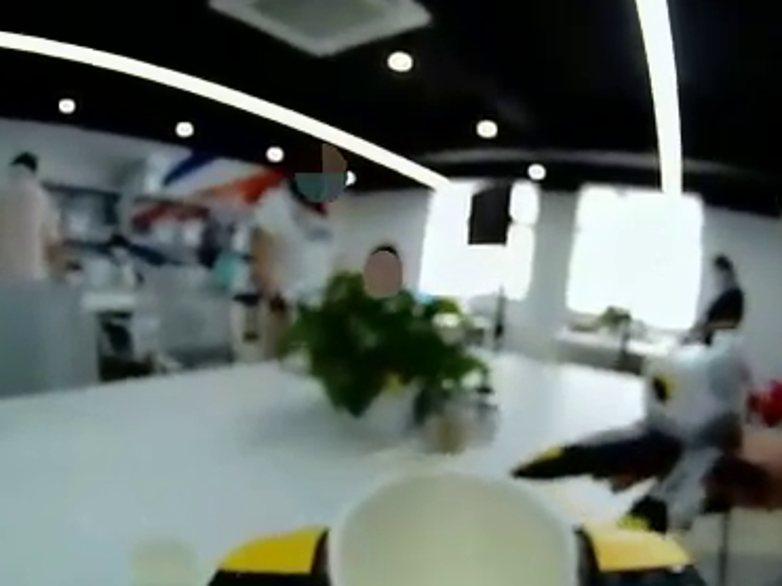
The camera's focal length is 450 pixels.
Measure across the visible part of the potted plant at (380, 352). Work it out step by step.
Real size ≈ 40.0 cm
Opposite edges: (292, 327), (488, 383)
Apparent size = √((488 - 292)² + (383 - 327)²) = 204 px
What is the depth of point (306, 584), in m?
0.08
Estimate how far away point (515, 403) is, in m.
1.24
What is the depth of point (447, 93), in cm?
381.8
